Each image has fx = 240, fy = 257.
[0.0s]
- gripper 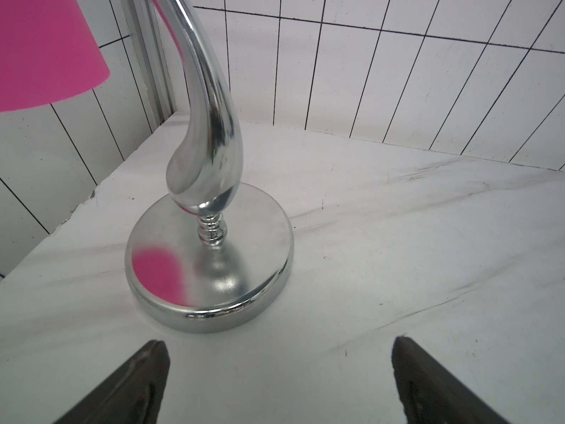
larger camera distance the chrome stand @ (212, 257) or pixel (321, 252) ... pixel (321, 252)
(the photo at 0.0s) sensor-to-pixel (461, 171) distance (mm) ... 359
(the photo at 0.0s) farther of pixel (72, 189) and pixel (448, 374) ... pixel (72, 189)
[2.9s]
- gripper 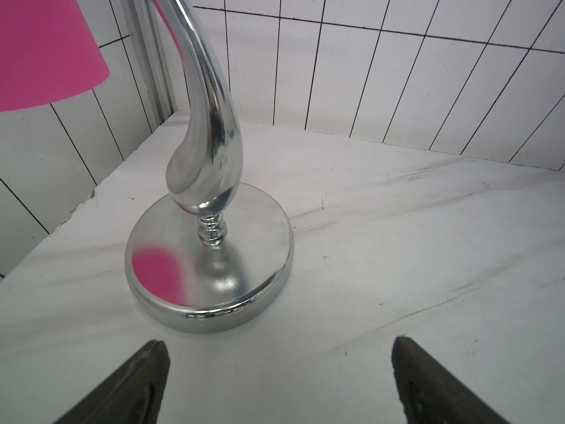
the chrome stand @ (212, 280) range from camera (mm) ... 179
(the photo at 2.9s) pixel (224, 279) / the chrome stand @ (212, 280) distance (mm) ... 9
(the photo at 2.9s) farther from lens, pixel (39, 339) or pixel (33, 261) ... pixel (33, 261)
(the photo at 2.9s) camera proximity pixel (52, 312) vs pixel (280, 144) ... pixel (52, 312)
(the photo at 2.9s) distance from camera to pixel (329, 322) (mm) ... 189
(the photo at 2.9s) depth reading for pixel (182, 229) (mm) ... 204
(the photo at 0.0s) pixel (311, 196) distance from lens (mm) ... 282
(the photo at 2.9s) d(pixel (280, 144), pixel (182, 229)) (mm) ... 205
